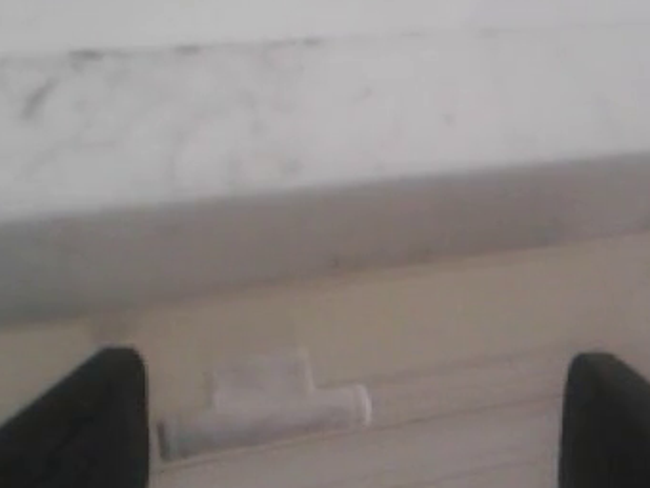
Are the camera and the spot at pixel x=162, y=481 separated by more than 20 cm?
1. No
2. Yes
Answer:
1
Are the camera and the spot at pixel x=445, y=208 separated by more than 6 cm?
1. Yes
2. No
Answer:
1
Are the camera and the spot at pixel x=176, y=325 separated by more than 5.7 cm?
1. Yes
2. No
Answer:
1
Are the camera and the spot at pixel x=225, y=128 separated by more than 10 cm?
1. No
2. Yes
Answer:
1
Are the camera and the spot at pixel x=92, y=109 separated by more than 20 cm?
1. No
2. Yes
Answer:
1
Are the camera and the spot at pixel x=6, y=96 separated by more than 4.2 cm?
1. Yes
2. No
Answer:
1
